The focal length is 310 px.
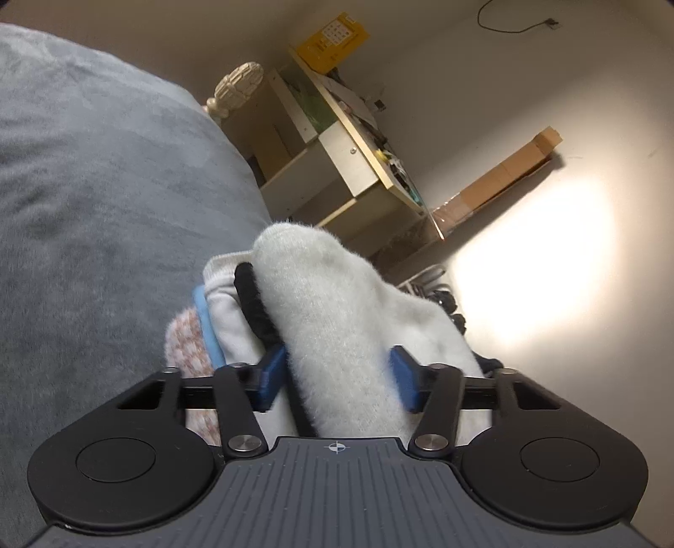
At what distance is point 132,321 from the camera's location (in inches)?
9.52

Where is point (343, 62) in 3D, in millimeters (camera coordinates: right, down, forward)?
(16, -967, 1184)

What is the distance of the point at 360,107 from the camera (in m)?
1.159

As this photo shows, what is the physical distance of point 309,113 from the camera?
103.2 centimetres

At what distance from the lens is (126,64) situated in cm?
38.4

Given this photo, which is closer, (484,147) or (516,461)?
(516,461)

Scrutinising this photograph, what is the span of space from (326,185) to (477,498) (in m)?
1.247

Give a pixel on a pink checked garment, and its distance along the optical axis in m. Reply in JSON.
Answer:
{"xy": [185, 341], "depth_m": 0.197}

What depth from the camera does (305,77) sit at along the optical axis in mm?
1052

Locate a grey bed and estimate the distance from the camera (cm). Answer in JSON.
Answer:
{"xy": [105, 202], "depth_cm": 26.7}

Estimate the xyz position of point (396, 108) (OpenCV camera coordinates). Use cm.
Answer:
(26.7, -78.9, 130.9)

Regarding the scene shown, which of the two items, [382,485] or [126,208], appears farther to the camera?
[126,208]

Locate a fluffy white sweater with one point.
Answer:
[337,320]

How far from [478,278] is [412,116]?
2.562 feet

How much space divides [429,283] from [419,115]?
0.761 metres

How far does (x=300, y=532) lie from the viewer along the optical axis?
3.8 cm

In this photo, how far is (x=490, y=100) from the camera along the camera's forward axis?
3.759ft

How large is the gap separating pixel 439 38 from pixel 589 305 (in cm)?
145.9

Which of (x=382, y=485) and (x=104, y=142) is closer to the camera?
(x=382, y=485)

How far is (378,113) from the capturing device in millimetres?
1332
